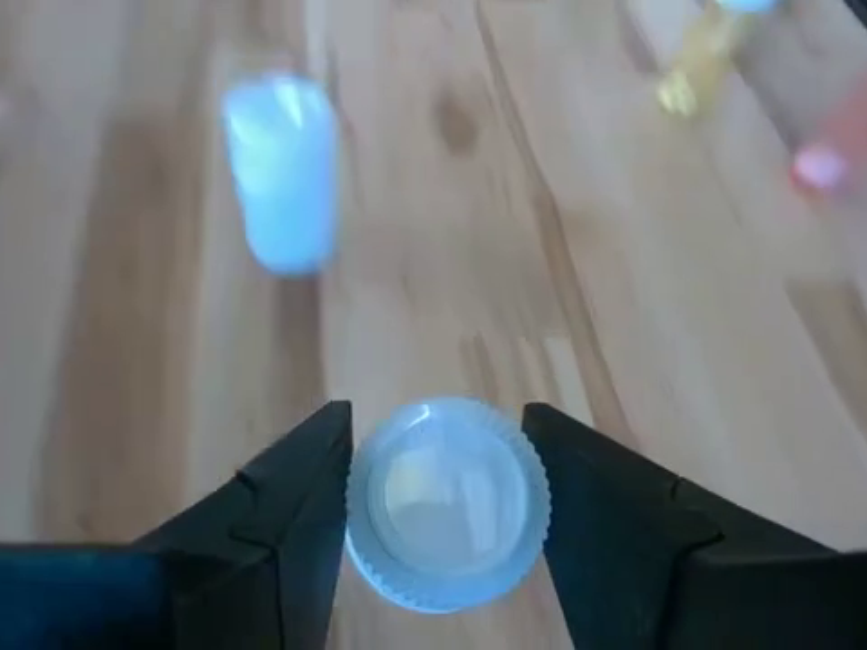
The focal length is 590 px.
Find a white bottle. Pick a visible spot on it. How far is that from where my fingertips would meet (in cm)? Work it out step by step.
Where the fingertips would meet: at (448, 432), depth ≈ 11.0 cm
White bottle: at (279, 120), depth ≈ 17.1 cm
Forward = object depth - fingertip depth = 17.1 - 11.0 = 6.1 cm
Right of the fingertips ≈ -4.4 cm
Down from the fingertips ≈ -8.1 cm
Straight-line distance = sqrt(forward^2 + right^2 + down^2) = sqrt(6.1^2 + (-4.4)^2 + (-8.1)^2) = 11.1 cm
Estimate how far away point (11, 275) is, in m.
0.21
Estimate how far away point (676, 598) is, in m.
0.06
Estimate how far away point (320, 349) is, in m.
0.20
